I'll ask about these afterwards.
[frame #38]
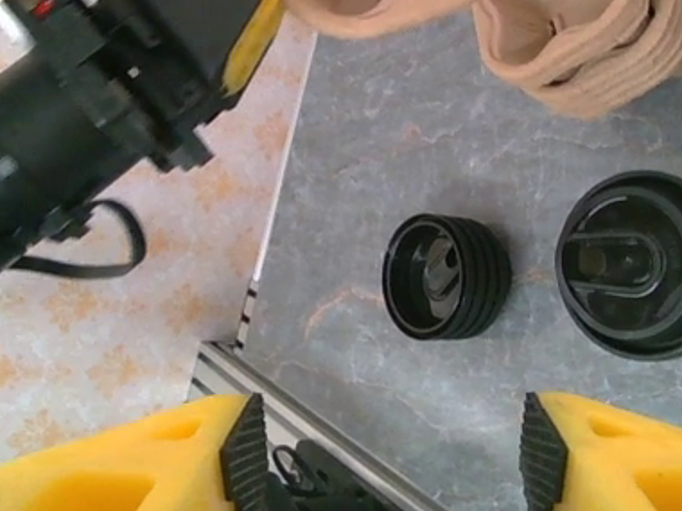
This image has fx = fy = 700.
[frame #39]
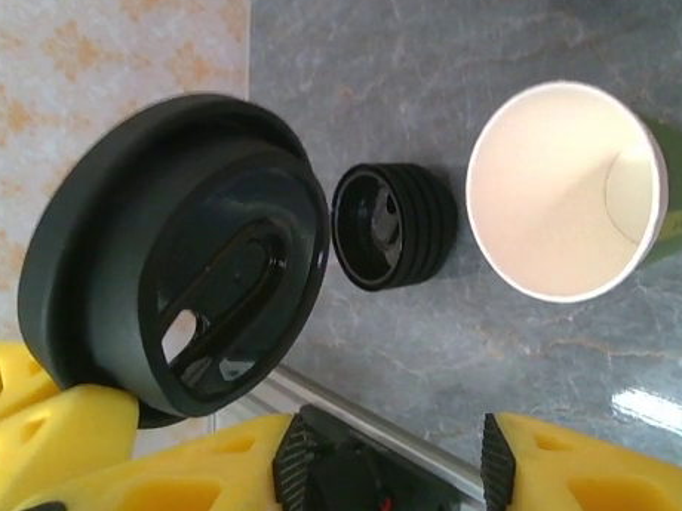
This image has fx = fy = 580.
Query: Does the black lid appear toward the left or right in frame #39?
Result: left
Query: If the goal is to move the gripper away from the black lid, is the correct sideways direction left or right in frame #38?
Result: left
